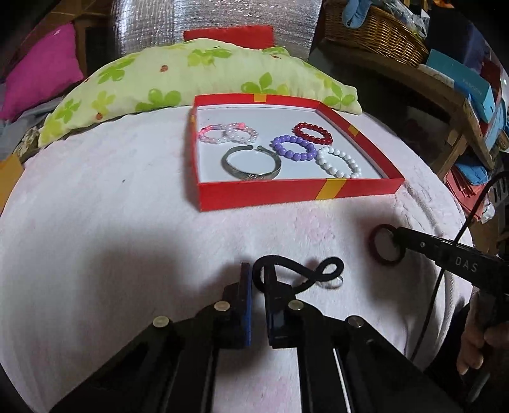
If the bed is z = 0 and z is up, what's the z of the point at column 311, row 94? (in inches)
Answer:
around 0.9 inches
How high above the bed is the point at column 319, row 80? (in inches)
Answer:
around 2.5 inches
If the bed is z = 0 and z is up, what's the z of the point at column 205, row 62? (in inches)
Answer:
around 3.3 inches
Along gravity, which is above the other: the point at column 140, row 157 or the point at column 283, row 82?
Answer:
the point at column 283, row 82
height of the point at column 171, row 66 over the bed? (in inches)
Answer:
around 3.3 inches
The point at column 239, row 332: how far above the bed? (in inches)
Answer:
around 1.9 inches
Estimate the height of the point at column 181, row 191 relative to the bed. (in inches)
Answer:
around 0.0 inches
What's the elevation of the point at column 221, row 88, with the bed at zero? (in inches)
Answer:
around 1.1 inches
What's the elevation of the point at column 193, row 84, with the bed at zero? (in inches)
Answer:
around 1.6 inches
